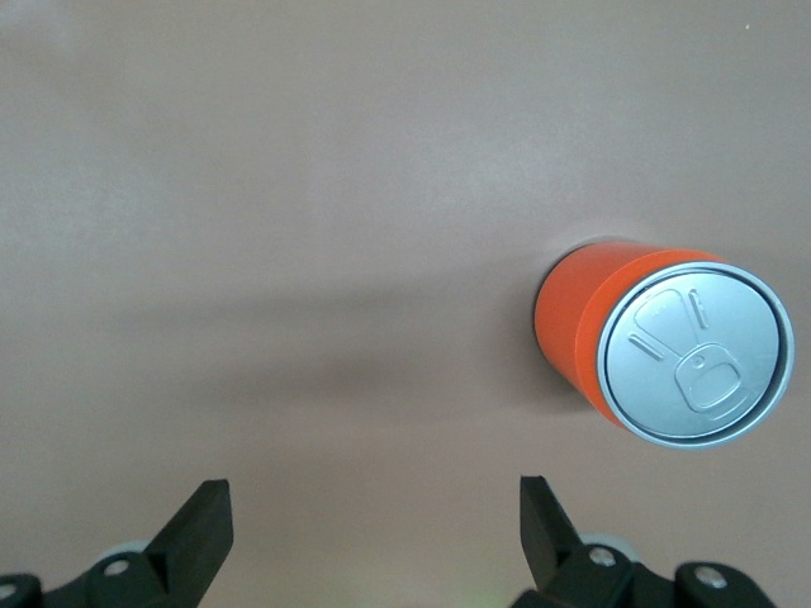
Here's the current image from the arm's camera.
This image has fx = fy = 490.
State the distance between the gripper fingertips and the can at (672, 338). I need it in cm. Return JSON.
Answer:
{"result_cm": 34.3}
